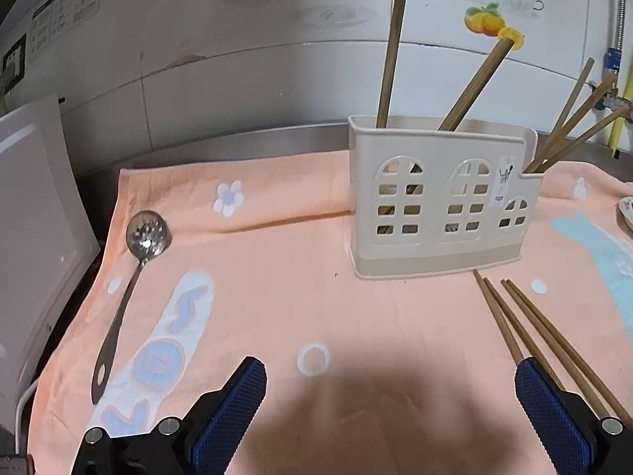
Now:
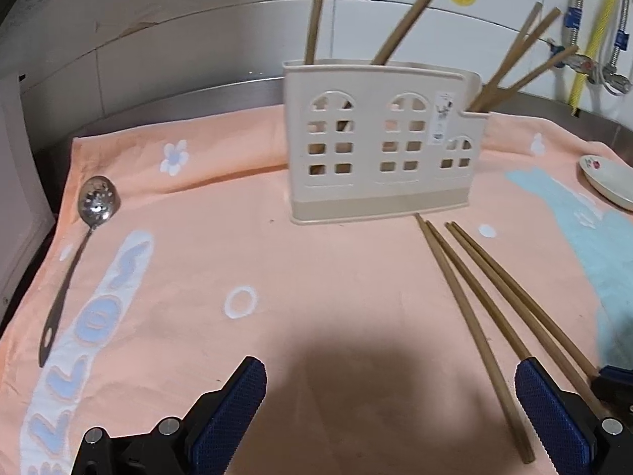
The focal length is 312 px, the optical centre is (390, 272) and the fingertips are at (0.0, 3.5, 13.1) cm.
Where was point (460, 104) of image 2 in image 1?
[520, 167]
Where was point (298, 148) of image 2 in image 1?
[367, 209]
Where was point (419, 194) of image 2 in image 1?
[478, 252]
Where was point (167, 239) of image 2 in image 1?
[227, 284]
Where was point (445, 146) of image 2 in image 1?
[504, 206]
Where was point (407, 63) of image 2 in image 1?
[469, 124]
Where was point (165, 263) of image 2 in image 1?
[228, 311]
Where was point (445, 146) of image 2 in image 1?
[504, 207]
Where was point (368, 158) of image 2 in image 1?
[434, 220]
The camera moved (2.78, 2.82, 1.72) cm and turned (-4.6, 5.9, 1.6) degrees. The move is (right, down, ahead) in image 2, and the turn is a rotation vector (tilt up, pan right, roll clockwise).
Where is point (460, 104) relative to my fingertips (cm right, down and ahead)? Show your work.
In image 1: (520, 167)
Lens distortion: too large to triangulate
Depth by eye ≈ 24.2 cm
Right of the camera ≈ 6.2 cm
Down from the camera ≈ -14.8 cm
Offset = (right, down, depth) - fingertips = (6.2, -14.8, 24.2) - (0.0, 3.5, 13.1) = (6.2, -18.3, 11.1) cm
Between the fingers? no
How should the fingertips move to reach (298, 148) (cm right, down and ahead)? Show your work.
In image 1: (367, 209)
Lens distortion: too large to triangulate
Depth by eye ≈ 23.0 cm
Right of the camera ≈ -7.4 cm
Down from the camera ≈ -10.0 cm
Offset = (right, down, depth) - fingertips = (-7.4, -10.0, 23.0) - (0.0, 3.5, 13.1) = (-7.4, -13.5, 9.9) cm
Between the fingers? no
